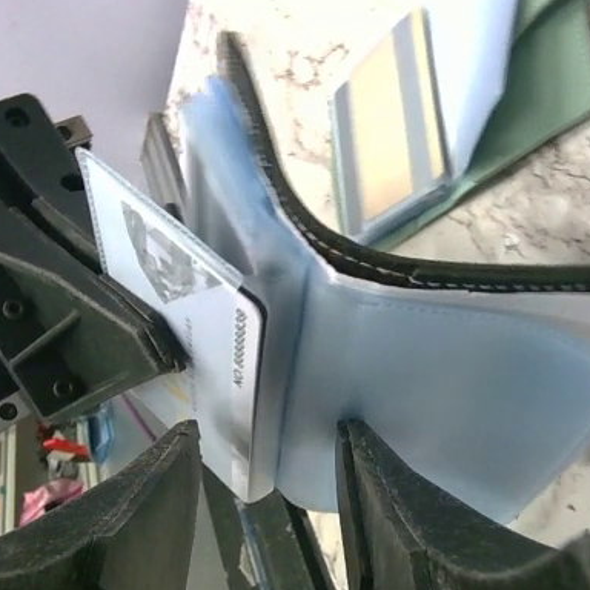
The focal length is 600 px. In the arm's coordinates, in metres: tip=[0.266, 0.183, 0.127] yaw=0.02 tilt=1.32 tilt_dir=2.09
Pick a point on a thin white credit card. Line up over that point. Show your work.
Thin white credit card: pixel (152, 257)
Going straight down, the gripper lands at: (271, 433)
Gap right in the picture ≈ 0.014 m (measured parallel to the ground, though from here the point appears left of the landing spot)
Gap up in the picture ≈ 0.037 m
Picture right, in the arm's axes = (cos(yaw), sin(yaw)) = (cos(0.02), sin(0.02)) = (1.000, 0.020)
Picture up, in the arm's axes = (-sin(yaw), cos(yaw)) = (-0.020, 1.000)
Move = gap right * picture right + gap up * picture up = 0.014 * (1.000, 0.020) + 0.037 * (-0.020, 1.000) = (0.013, 0.037) m
New position = tip + move = (0.266, 0.183) + (0.013, 0.037) = (0.279, 0.220) m
Length of the move = sqrt(0.013^2 + 0.037^2) = 0.039 m
Lined up before the move (within 0.02 m)? 0.039 >= 0.02, so no
